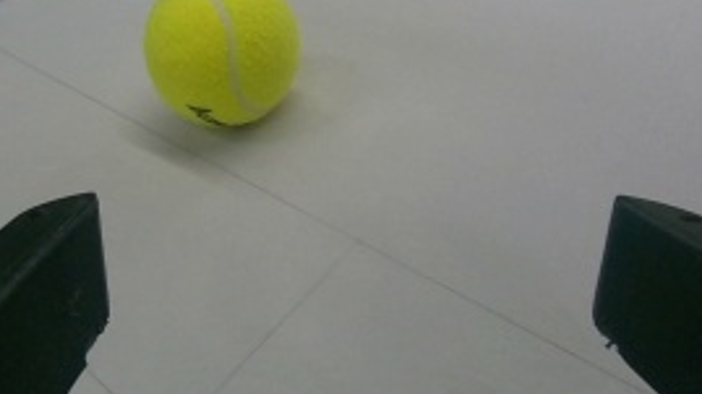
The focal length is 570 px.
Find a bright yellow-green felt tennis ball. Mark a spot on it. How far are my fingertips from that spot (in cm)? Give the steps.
Where the fingertips would meet: pixel (341, 236), depth ≈ 11.2 cm
Bright yellow-green felt tennis ball: pixel (223, 40), depth ≈ 21.4 cm
Forward = object depth − fingertip depth = 21.4 − 11.2 = 10.2 cm
Right of the fingertips ≈ -3.6 cm
Down from the fingertips ≈ -6.7 cm
Total distance = √(forward² + right² + down²) = √(10.2² + (-3.6)² + (-6.7)²) = 12.7 cm
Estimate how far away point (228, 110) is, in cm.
23.0
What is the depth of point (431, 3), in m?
0.319
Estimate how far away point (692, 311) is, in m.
0.078
